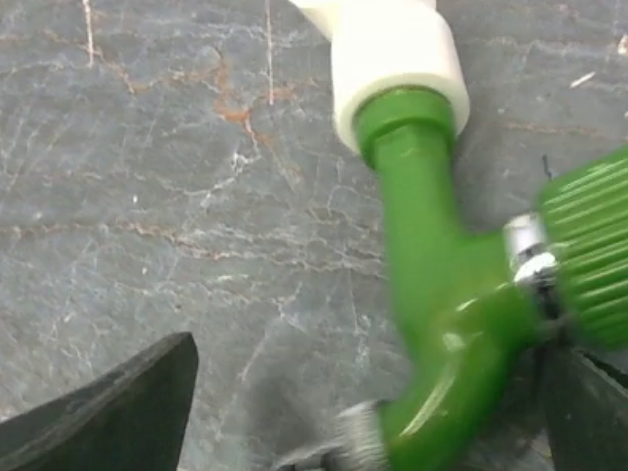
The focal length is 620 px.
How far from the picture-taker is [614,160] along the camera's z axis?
0.120 meters

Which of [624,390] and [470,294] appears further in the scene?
[470,294]

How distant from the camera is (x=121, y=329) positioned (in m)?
0.196

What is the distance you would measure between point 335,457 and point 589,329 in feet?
0.196

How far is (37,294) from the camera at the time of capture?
0.214 meters

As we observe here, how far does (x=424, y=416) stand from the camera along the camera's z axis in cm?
12.3

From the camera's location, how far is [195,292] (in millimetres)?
193

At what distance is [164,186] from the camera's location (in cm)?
21.8

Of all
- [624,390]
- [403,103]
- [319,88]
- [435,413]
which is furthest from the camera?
[319,88]

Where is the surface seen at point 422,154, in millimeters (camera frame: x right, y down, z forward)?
(27, -20, 152)

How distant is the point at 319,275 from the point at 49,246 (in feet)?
0.331

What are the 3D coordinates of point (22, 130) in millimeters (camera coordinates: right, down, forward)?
(-113, -41, 256)

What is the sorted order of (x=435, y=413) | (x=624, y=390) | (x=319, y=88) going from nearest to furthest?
(x=624, y=390) < (x=435, y=413) < (x=319, y=88)

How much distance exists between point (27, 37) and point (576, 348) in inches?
10.38

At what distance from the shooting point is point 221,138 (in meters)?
0.219

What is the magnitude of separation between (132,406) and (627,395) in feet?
0.281

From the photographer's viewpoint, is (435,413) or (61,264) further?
(61,264)

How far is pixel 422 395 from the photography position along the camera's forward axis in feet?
0.410

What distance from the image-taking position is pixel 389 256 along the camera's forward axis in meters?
0.145

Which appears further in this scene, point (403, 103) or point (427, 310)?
point (403, 103)

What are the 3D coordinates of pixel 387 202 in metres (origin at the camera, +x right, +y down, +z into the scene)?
(0.018, -0.008, 0.151)

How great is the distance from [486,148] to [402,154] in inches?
1.65
